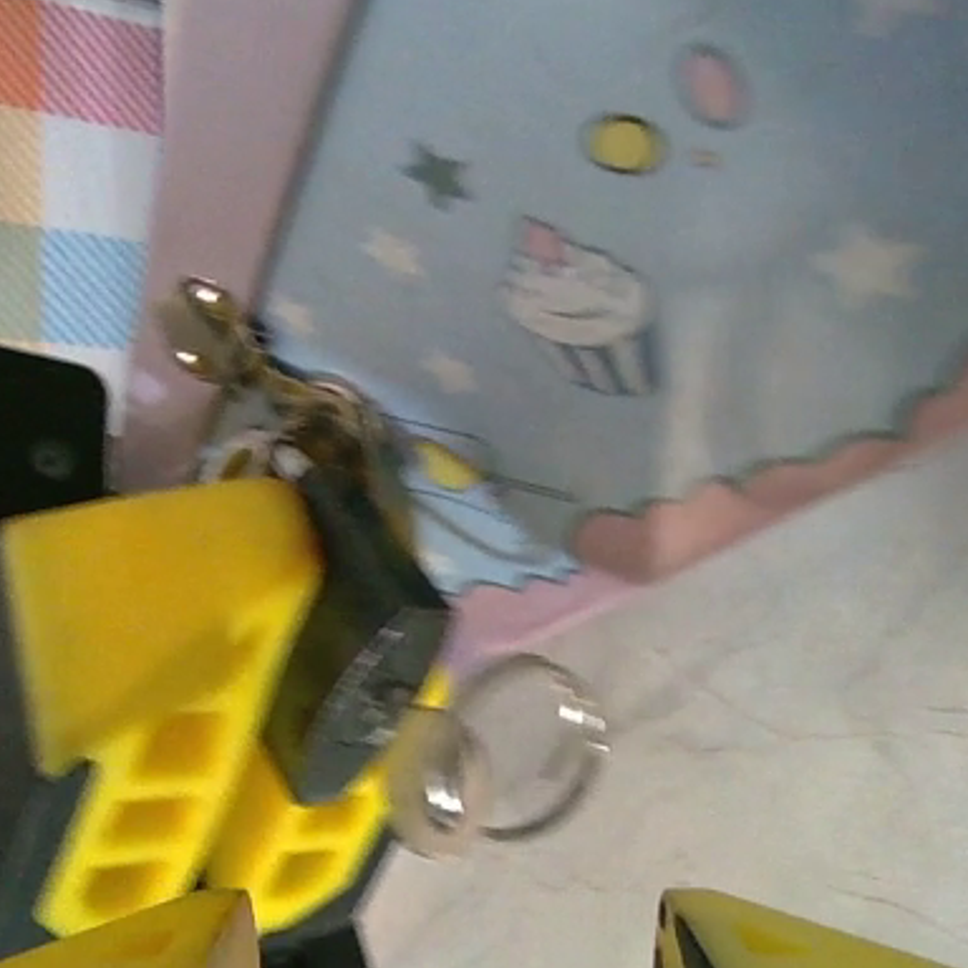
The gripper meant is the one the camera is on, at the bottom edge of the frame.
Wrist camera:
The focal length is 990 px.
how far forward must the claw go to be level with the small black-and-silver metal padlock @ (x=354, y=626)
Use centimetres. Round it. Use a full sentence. Ignoring sideways offset, the small black-and-silver metal padlock @ (x=354, y=626) is ahead of the fingertips along the tool axis by 3 centimetres.
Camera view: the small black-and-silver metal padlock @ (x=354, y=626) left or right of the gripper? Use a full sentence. The small black-and-silver metal padlock @ (x=354, y=626) lies to the gripper's left.
